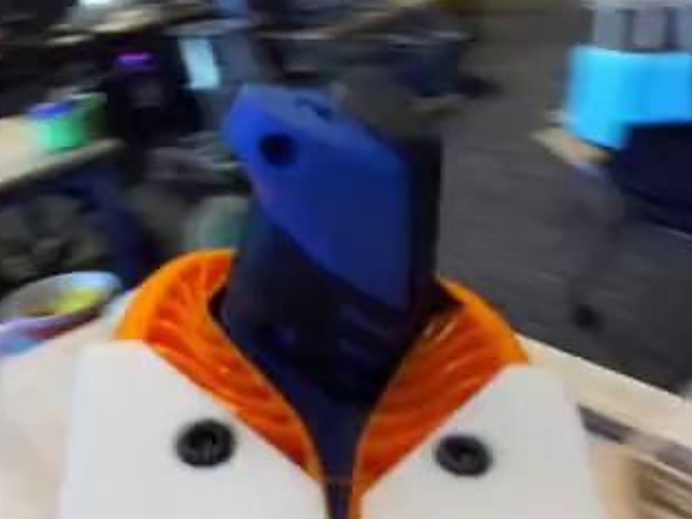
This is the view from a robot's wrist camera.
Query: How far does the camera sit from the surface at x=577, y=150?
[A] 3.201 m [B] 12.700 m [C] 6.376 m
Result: [A]
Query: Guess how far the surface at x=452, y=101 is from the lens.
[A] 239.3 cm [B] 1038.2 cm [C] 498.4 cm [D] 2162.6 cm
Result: [C]
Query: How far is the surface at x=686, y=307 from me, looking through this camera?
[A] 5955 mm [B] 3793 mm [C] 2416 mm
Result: [C]
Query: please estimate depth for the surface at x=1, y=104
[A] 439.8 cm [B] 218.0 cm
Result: [A]
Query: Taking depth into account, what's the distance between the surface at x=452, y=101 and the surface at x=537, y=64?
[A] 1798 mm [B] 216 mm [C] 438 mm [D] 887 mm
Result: [D]
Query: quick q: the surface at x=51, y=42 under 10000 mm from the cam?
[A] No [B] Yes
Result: [B]
